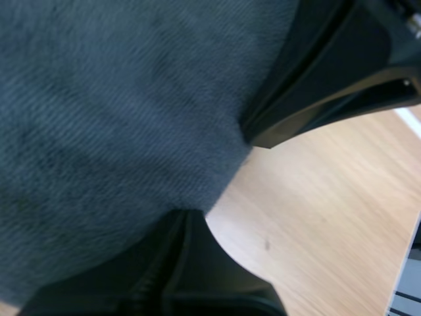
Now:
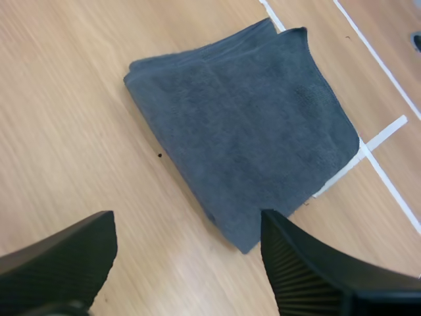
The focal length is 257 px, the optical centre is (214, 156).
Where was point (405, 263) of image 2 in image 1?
[407, 188]
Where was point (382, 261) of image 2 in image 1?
[377, 201]
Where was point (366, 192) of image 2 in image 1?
hidden
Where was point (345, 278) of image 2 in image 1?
on the gripper
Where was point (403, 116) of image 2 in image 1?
out of view
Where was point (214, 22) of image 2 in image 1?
out of view
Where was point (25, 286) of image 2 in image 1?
on the gripper
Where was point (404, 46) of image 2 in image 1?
out of view
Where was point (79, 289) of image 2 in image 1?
on the gripper
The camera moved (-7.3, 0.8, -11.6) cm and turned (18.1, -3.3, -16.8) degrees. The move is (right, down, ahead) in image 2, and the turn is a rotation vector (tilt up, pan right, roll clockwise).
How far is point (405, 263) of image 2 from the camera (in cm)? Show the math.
In image 1: (407, 188)
Lens distortion: small
Without the rotation = (407, 188) rotated by (-18.1, 3.3, 16.8) degrees = (427, 351)
Shift in y = 351 - 263 = 88 px
Pixels from centre = 351 - 156 = 195 px
Depth = (focal length * move down - pixels from centre * move ahead) / shift = (257 * 0.8 - 195 * (-11.6)) / 88 = (205.6 - (-2262)) / 88 = 2467.6 / 88 = 28.0 cm
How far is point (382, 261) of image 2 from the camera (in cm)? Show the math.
In image 1: (377, 201)
Lens distortion: small
Without the rotation = (377, 201) rotated by (-18.1, 3.3, 16.8) degrees = (388, 356)
Shift in y = 356 - 261 = 95 px
Pixels from centre = 356 - 156 = 200 px
Depth = (focal length * move down - pixels from centre * move ahead) / shift = (257 * 0.8 - 200 * (-11.6)) / 95 = (205.6 - (-2320)) / 95 = 2525.6 / 95 = 26.6 cm
